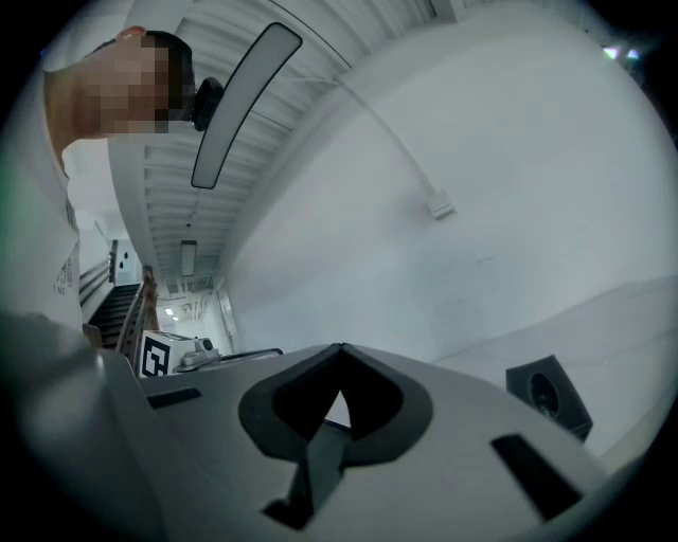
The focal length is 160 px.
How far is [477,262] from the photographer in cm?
48.2

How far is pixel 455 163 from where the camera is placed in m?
0.483

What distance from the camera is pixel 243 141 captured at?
102.4cm

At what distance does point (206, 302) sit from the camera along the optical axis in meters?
3.689

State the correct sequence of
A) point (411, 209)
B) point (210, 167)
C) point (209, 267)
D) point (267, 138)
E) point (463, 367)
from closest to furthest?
point (463, 367) → point (411, 209) → point (210, 167) → point (267, 138) → point (209, 267)

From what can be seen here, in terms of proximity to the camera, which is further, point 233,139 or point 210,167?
point 210,167

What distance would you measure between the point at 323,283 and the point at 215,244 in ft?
7.734

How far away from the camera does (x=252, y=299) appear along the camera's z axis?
165.9 centimetres

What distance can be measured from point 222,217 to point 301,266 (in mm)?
1586

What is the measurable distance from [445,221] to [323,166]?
76.4 cm

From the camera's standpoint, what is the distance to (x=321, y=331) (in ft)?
3.298

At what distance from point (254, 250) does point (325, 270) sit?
100.1 cm

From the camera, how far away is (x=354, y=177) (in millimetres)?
767

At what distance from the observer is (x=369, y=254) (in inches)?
29.78

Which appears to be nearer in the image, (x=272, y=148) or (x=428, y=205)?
(x=428, y=205)

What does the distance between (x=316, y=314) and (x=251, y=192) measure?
152.2cm

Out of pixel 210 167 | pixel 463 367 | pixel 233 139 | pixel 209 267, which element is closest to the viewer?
pixel 463 367

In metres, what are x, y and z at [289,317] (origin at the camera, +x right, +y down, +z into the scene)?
(-0.401, 0.387, 1.215)

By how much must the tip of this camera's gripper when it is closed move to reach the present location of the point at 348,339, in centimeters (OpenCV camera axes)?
(5.4, 35.5, 76.9)

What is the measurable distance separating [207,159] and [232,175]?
2.097ft

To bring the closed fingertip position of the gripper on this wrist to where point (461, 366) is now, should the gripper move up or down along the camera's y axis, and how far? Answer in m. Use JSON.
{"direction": "down", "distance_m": 0.302}

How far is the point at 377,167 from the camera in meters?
0.686

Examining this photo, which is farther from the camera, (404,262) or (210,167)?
(210,167)

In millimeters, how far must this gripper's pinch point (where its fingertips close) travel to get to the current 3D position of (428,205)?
632

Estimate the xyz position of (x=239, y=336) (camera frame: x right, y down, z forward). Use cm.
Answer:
(-159.7, 108.0, 220.2)

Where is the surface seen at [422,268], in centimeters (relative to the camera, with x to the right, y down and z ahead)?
(33.7, -0.1, 61.2)

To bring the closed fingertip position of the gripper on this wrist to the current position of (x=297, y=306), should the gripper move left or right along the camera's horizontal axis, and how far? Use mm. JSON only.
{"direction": "left", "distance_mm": 309}
